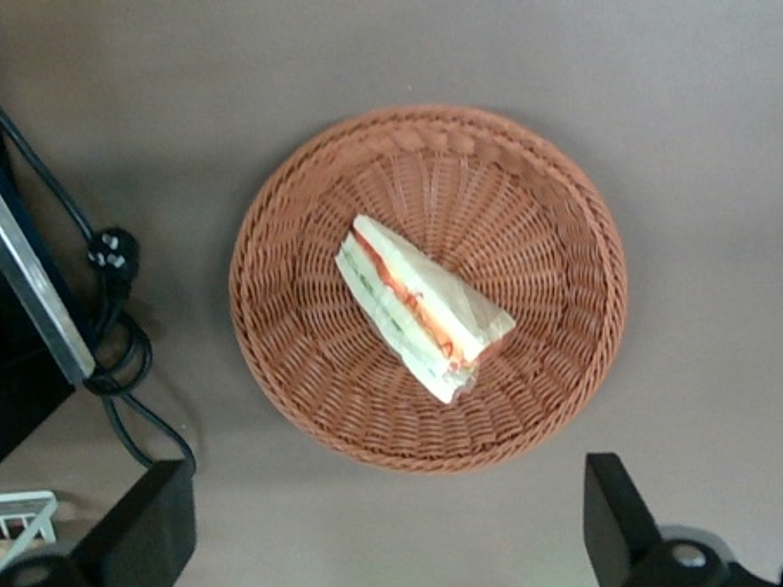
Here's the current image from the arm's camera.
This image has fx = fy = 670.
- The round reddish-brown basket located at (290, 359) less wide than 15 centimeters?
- no
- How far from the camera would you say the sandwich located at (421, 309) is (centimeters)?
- It's 45.3 centimeters away.
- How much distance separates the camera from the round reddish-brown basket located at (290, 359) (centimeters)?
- Looks like 53.0 centimeters.
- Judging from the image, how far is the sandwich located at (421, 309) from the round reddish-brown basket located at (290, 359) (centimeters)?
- 14.2 centimeters
